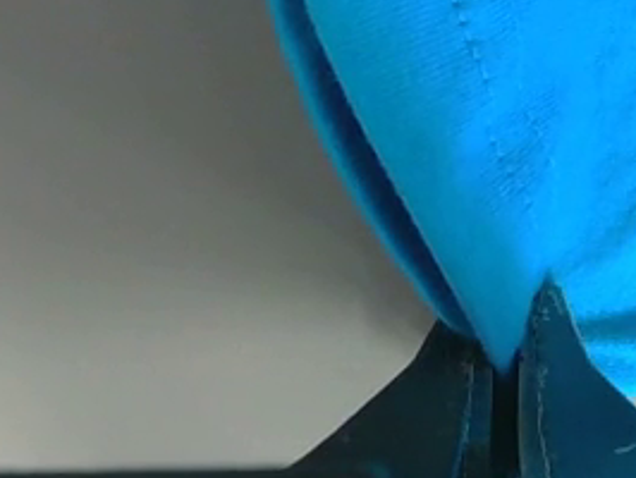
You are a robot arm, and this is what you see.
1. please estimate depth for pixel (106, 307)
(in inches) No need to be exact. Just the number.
6
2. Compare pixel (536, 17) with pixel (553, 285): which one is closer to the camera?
pixel (536, 17)
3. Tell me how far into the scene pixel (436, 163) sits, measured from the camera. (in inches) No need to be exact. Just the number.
5
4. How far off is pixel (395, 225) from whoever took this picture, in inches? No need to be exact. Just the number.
5
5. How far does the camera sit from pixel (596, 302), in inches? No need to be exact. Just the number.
6
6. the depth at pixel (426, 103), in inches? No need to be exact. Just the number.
5
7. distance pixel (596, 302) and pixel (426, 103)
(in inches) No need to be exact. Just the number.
2
